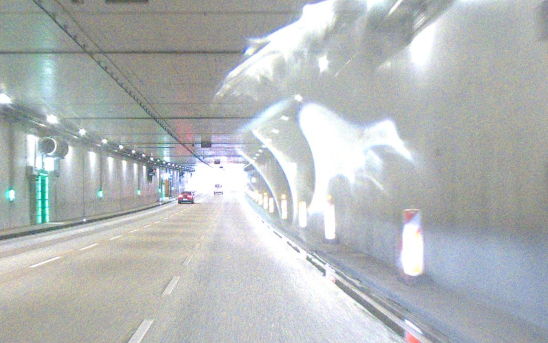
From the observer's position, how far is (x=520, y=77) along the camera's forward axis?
1027 centimetres

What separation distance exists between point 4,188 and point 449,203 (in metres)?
24.7

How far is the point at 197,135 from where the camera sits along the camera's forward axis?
5422 cm

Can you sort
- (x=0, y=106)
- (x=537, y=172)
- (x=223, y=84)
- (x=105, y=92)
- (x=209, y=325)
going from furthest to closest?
(x=0, y=106) → (x=105, y=92) → (x=223, y=84) → (x=209, y=325) → (x=537, y=172)

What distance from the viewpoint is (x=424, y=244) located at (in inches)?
601

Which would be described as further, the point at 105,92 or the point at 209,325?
the point at 105,92

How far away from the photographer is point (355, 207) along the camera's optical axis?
24.0 meters

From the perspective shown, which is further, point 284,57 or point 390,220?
point 284,57

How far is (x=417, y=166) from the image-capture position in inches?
622

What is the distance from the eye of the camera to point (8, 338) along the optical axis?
9122 mm

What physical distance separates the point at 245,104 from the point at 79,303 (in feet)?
79.1

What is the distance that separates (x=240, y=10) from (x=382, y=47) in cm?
343

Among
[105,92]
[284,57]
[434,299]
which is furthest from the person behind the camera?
[105,92]

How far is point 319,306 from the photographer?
40.9 ft

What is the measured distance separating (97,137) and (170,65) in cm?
3308

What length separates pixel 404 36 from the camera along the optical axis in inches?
681

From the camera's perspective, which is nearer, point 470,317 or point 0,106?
point 470,317

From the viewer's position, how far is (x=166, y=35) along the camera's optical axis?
20.3 m

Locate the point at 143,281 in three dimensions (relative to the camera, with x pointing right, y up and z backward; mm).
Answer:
(-2386, -1906, -15724)

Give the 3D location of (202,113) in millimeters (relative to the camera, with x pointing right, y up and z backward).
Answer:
(-3256, 2533, -39451)

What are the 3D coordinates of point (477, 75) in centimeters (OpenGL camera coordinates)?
(281, 126, -1205)

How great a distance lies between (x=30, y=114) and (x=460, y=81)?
27.9 meters

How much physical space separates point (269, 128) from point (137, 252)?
24.9 m
